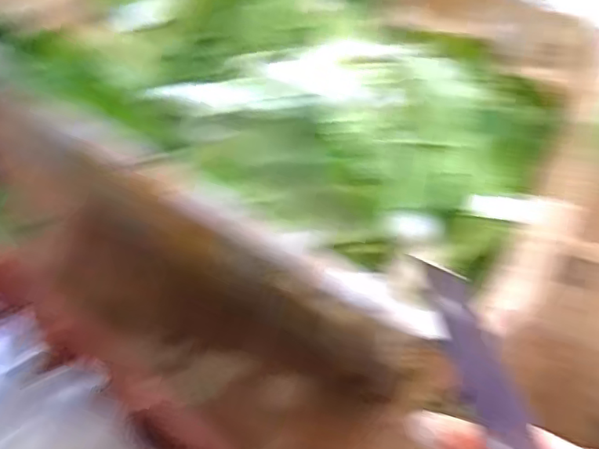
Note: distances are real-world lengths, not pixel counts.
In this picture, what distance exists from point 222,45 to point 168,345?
41.0 cm

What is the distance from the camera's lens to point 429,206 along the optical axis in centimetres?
57.7

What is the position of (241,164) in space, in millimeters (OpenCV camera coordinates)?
(-60, -64, 596)

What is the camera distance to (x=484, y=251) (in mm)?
568

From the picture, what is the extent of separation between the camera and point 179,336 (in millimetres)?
804

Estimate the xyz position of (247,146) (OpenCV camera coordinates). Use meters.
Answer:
(-0.055, -0.085, 0.603)

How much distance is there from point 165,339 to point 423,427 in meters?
0.558

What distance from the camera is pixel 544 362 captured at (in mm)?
754

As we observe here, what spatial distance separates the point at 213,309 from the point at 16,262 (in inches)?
10.26

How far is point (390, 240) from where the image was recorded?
1.871ft

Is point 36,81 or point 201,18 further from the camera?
point 201,18

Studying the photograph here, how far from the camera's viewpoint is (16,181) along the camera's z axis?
3.125 ft

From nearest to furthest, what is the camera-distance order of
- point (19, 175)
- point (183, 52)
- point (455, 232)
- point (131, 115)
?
point (455, 232) < point (131, 115) < point (183, 52) < point (19, 175)

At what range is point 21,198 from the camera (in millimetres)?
972

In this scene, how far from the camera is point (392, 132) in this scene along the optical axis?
0.593 m

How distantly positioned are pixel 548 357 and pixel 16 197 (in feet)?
2.807

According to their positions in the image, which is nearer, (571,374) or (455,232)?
(455,232)

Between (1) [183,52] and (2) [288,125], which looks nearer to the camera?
(2) [288,125]

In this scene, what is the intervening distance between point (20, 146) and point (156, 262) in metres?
0.357

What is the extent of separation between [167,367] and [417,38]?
529 mm

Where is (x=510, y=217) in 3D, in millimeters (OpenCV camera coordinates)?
(210, -8, 553)

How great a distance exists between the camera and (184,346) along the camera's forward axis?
0.811 meters

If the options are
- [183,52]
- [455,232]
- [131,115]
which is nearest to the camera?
[455,232]
